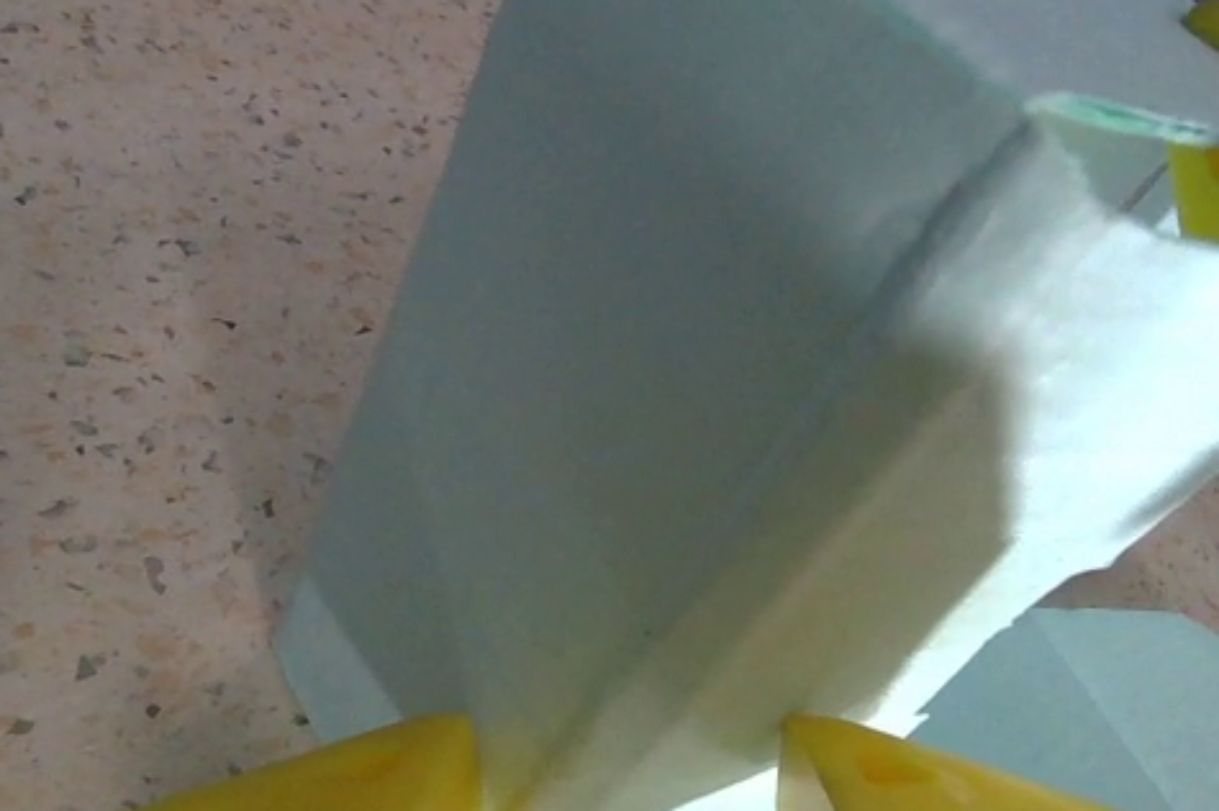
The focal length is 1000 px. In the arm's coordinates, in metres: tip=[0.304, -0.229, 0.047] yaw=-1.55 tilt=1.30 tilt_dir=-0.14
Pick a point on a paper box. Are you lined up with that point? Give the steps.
Paper box: pixel (665, 301)
Going straight down, the gripper lands at: (626, 768)
Offset right in the picture ≈ -0.021 m, after correcting for the viewing angle (in raw pixels, the point is right of the landing spot)
Offset up in the picture ≈ 0.010 m
Picture right, in the arm's axes = (cos(yaw), sin(yaw)) = (cos(-1.55), sin(-1.55)) = (0.021, -1.000)
Picture up, in the arm's axes = (-sin(yaw), cos(yaw)) = (1.000, 0.021)
Move = offset right × picture right + offset up × picture up = -0.021 × (0.021, -1.000) + 0.010 × (1.000, 0.021) = (0.010, 0.021) m
Target = tip + move = (0.304, -0.229) + (0.010, 0.021) = (0.314, -0.208) m
Distance to move = √(0.010² + 0.021²) = 0.023 m
Lined up (within 0.02 m)? 0.023 ≥ 0.02, so no
